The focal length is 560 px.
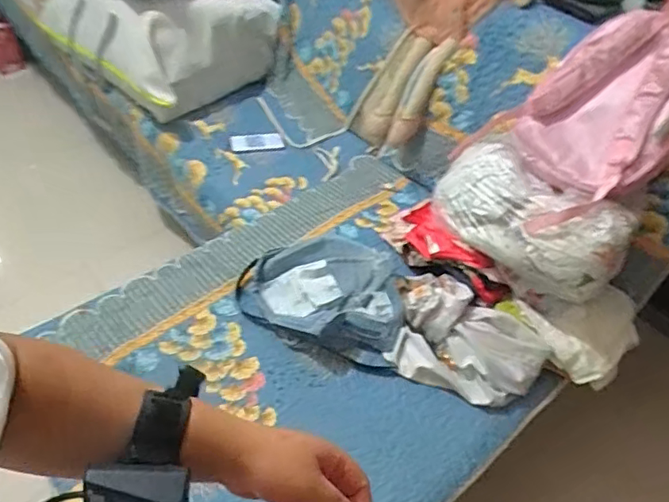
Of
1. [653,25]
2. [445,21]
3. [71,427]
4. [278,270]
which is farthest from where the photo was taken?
[445,21]

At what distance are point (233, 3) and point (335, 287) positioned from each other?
946mm

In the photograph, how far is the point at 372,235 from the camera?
146.1 centimetres

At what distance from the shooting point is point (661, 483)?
1422 mm

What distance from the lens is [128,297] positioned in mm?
1338

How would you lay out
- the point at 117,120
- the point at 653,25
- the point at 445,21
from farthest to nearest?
the point at 117,120, the point at 445,21, the point at 653,25

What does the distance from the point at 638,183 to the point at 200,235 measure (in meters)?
1.336

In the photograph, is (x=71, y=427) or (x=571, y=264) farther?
(x=571, y=264)

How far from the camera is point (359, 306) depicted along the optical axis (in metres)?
1.283

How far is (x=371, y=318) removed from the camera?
1.261 m

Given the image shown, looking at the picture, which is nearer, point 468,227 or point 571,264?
point 571,264

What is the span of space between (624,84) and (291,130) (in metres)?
0.981

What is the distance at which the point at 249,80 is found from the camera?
178.2cm

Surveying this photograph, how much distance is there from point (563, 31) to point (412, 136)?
44.7 cm

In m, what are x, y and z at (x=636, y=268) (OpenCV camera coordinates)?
(0.671, 0.038, 1.253)

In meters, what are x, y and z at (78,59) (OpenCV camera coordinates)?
(-0.841, -0.628, 1.821)

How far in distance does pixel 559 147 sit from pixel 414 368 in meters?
0.566

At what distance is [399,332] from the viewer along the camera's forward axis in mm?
1243

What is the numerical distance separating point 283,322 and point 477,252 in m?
0.469

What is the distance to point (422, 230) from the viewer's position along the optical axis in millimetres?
1389

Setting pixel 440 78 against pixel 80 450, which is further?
pixel 440 78

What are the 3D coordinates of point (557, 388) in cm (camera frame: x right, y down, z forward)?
(46.8, 28.8, 118.0)

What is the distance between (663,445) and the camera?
143.4 centimetres
